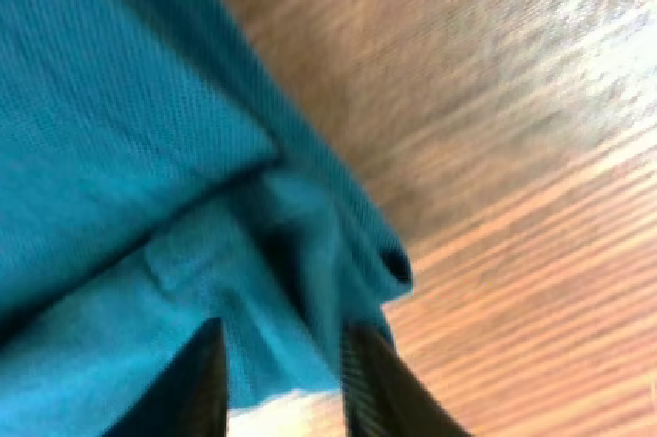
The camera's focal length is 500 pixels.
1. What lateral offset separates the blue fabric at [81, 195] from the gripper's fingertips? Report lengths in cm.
Should be 5.2 centimetres to the left.
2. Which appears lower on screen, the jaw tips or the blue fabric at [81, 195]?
The jaw tips are lower in the picture.
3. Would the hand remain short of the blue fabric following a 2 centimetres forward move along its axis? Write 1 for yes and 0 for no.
1
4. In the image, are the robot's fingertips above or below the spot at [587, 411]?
In the image, the robot's fingertips are above the spot at [587, 411].
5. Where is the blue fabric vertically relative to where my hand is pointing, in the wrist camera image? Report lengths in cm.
Estimate: 1.2 centimetres up.
